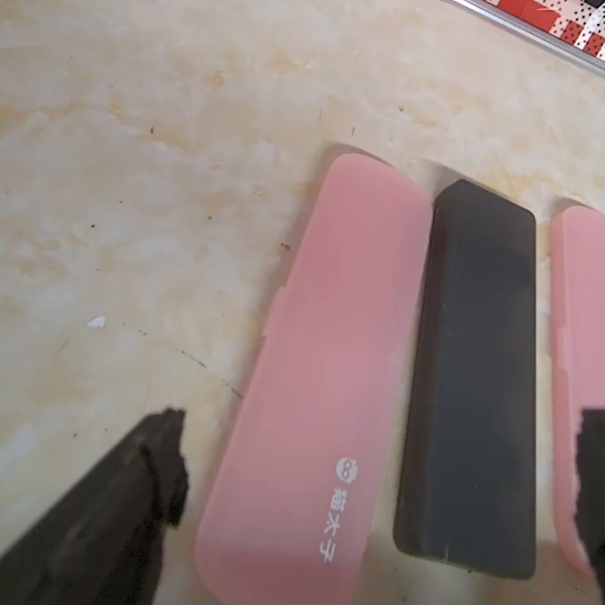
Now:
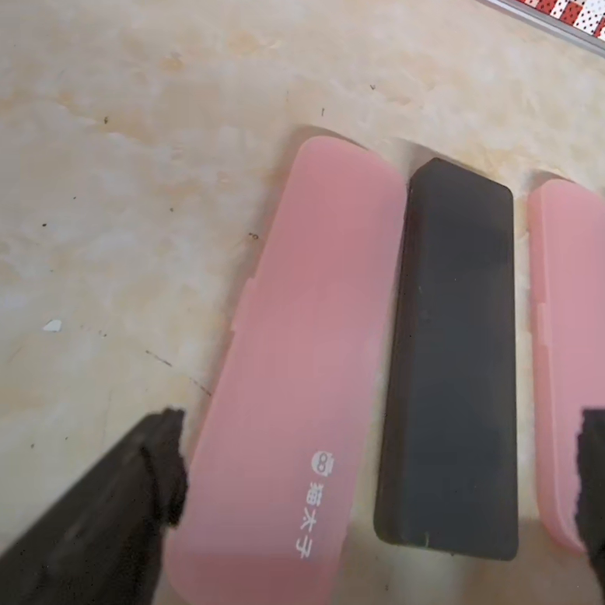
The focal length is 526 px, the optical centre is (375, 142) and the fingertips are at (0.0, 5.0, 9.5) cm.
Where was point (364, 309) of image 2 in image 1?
[389, 322]
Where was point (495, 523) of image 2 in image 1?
[512, 542]
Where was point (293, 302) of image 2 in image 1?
[321, 312]
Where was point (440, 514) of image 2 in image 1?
[459, 528]
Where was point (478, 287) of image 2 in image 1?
[500, 308]
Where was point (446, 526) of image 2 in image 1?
[465, 541]
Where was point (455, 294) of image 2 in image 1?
[478, 313]
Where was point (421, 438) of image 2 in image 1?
[442, 452]
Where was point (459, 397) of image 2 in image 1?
[479, 414]
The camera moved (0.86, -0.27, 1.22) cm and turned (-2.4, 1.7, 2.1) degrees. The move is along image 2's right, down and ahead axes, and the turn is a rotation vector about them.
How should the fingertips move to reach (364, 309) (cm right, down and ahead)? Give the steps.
In image 1: (389, 322)
Lens distortion: small
With the camera's turn undone = (389, 322) rotated by (2.4, -1.7, -2.1) degrees = (379, 297)
Shift in x = 379 - 364 = 15 px
Pixels from centre = 379 - 375 = 4 px
Depth = (focal length * move right - pixels from centre * move ahead) / shift = (526 * 0.86 - 4 * 1.22) / 15 = (452.36 - 4.88) / 15 = 447.48 / 15 = 29.8 cm
Right of the camera ~ -0.6 cm
Down from the camera ~ 8.9 cm
Offset = (right, down, depth) - fingertips = (-0.6, 8.9, 29.8) - (0.0, 5.0, 9.5) = (-0.6, 3.9, 20.3) cm
Would closing now pinch that exact spot? no
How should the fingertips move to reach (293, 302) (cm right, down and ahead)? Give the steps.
In image 1: (321, 312)
Lens distortion: small
With the camera's turn undone = (321, 312) rotated by (2.4, -1.7, -2.1) degrees = (312, 291)
Shift in x = 312 - 293 = 19 px
Pixels from centre = 312 - 375 = -63 px
Depth = (focal length * move right - pixels from centre * move ahead) / shift = (526 * 0.86 - (-63) * 1.22) / 19 = (452.36 - (-76.86)) / 19 = 529.22 / 19 = 27.9 cm
Right of the camera ~ -4.4 cm
Down from the camera ~ 8.0 cm
Offset = (right, down, depth) - fingertips = (-4.4, 8.0, 27.9) - (0.0, 5.0, 9.5) = (-4.4, 3.0, 18.4) cm
Would closing now pinch that exact spot? no
